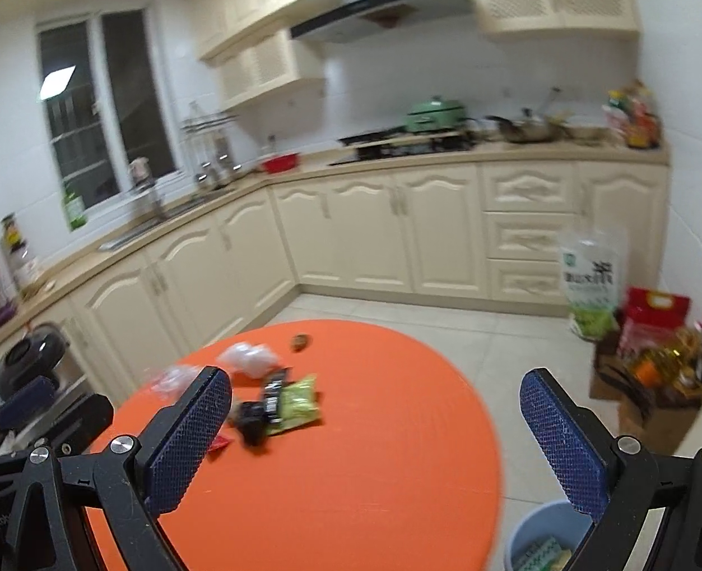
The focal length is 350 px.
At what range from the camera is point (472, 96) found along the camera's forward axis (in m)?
1.56

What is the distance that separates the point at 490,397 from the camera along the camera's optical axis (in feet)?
3.75

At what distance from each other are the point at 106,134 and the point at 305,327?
198.8 centimetres

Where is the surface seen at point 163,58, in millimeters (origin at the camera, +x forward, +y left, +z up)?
(1659, 1256, 1457)

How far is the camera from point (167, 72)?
5.627 feet

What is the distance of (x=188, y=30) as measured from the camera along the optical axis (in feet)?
5.67

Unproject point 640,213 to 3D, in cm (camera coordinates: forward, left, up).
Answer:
(96.7, -110.9, 26.8)

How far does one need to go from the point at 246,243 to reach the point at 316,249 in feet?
1.29

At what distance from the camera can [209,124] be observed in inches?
80.51

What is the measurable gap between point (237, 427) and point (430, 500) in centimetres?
23.6

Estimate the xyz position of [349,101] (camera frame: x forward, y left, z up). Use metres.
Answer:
(1.923, 0.020, 1.126)

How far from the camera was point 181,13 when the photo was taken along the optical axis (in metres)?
1.63

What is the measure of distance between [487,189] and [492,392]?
798 mm

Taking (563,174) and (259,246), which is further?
(259,246)

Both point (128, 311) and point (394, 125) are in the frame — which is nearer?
point (128, 311)

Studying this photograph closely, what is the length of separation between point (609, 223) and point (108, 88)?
273.5 cm

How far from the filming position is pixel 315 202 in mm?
1768

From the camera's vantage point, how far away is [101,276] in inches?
44.87

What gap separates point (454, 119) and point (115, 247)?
1.61m

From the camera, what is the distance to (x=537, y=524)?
21.62 inches

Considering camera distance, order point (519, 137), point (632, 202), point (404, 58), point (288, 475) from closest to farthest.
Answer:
1. point (288, 475)
2. point (632, 202)
3. point (519, 137)
4. point (404, 58)

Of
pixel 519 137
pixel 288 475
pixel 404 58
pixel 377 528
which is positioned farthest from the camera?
pixel 404 58

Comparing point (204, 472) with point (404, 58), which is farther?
point (404, 58)
